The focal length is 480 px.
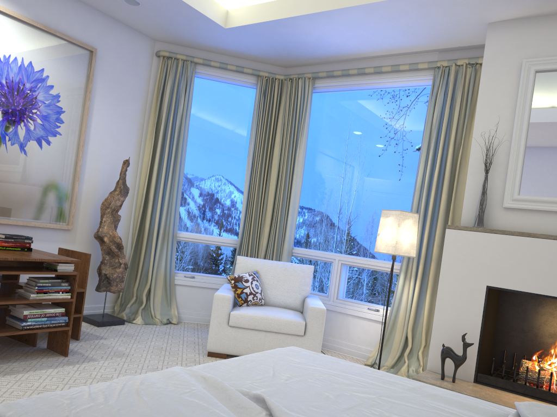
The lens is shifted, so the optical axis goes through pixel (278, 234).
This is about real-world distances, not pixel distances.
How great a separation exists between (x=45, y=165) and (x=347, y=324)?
2688 mm

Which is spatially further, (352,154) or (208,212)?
(208,212)

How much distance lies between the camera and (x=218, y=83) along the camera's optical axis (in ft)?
14.9

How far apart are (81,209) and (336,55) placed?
249 cm

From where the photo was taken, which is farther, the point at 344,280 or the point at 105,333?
the point at 344,280

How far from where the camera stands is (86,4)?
3.76m

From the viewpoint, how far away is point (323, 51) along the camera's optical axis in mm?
4067

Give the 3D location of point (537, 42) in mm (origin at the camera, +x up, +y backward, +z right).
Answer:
(1203, -3017, 1623)

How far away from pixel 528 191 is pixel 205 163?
275cm

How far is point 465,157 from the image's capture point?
3525 millimetres

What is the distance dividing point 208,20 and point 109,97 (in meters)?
1.04

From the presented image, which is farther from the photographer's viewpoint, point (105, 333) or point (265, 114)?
point (265, 114)

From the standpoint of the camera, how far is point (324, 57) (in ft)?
13.8

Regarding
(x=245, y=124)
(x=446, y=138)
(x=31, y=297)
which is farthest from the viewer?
(x=245, y=124)

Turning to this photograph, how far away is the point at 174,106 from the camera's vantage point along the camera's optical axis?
4.31 m

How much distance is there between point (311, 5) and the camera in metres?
3.40

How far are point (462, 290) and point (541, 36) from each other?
5.46 ft

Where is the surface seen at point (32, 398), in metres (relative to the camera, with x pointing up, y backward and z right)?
(-0.34, -1.00, -0.51)

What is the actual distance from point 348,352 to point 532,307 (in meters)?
1.44

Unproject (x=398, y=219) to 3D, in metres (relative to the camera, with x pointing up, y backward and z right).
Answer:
(0.11, -3.37, 0.84)

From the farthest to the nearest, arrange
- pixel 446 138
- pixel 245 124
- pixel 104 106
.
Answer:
pixel 245 124
pixel 104 106
pixel 446 138

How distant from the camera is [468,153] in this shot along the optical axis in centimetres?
351

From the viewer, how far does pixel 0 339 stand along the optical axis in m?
3.14
